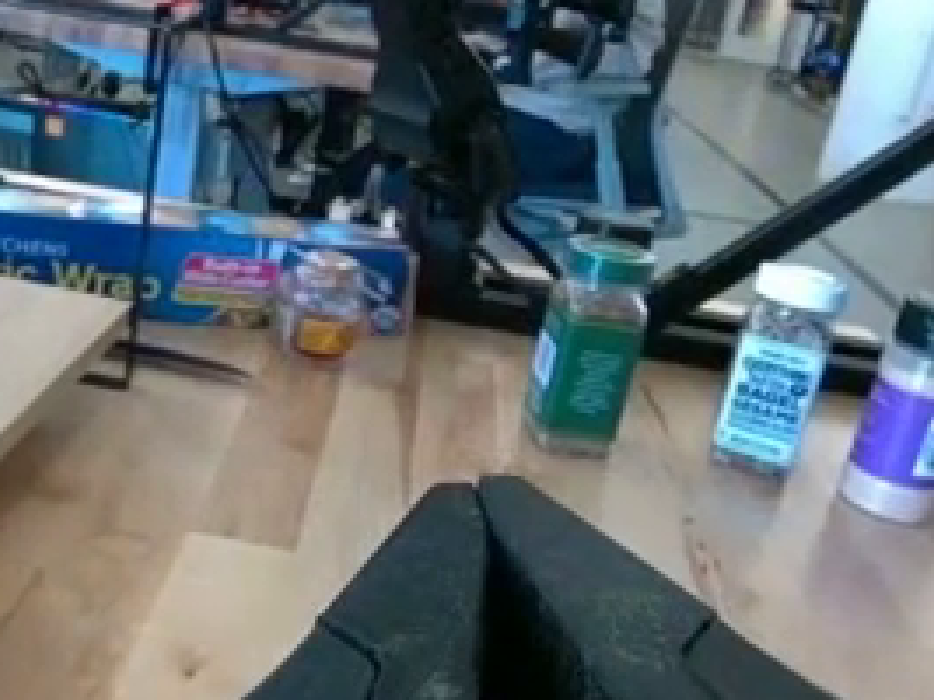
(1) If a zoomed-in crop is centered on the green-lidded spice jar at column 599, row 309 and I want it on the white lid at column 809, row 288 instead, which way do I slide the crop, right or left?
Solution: right
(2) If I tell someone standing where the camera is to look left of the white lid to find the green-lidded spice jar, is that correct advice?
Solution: yes
